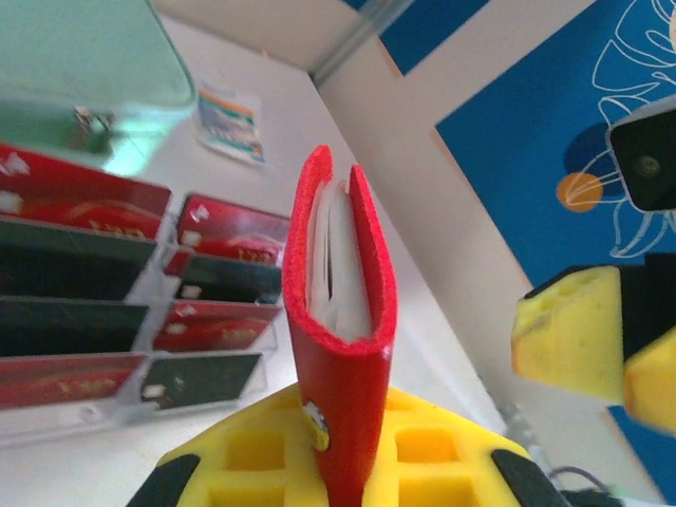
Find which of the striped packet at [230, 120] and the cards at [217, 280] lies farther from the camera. the striped packet
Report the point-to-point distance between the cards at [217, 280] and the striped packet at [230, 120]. 29.7 cm
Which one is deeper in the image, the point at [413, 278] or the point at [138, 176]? the point at [413, 278]
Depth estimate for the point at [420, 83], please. 74.9 cm
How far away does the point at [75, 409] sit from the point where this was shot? 24.8 cm
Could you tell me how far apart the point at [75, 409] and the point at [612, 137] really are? 32.0 cm
